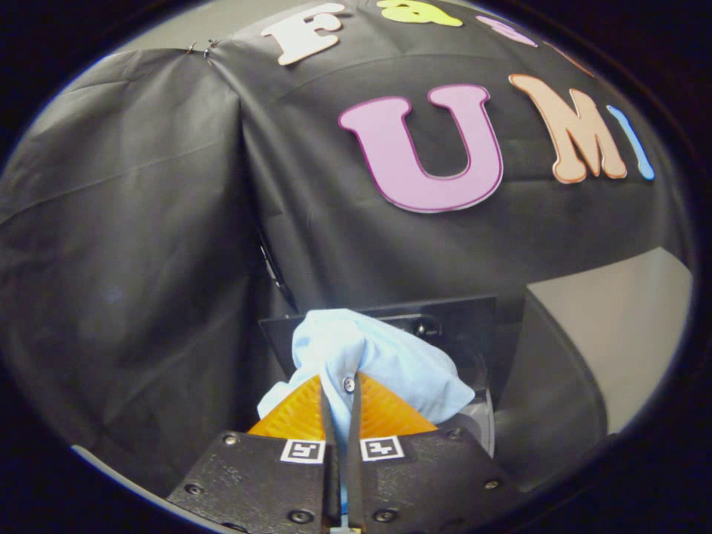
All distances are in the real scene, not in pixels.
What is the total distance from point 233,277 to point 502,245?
54.6 centimetres

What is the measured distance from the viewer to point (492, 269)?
0.475 m

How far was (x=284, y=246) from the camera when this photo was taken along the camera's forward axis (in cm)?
52.2

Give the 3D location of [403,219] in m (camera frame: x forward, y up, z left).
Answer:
(0.489, 0.112, -0.099)

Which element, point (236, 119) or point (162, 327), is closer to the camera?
point (162, 327)

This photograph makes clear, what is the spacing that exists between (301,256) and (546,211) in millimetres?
556

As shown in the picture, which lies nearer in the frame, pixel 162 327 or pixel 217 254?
pixel 162 327

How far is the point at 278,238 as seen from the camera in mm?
516

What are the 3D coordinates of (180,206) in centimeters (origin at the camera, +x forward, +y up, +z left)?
(31.4, 11.9, 28.7)

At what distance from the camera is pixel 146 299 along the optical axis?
25.1 cm

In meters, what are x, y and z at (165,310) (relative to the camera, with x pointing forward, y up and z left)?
(0.278, -0.072, 0.287)

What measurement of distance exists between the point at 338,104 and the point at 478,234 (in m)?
0.428

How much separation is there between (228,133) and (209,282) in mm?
362

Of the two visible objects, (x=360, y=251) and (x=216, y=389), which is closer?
(x=216, y=389)

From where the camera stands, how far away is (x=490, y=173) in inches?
15.34

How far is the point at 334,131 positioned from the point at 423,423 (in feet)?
1.784

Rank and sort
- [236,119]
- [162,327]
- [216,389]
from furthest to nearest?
[236,119]
[216,389]
[162,327]

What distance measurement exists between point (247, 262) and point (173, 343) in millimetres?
235

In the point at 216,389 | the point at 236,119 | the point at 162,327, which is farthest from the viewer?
the point at 236,119

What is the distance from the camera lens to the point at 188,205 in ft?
1.074

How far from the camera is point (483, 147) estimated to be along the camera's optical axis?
367 millimetres

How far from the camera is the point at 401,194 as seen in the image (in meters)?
0.468

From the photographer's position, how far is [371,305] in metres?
0.583
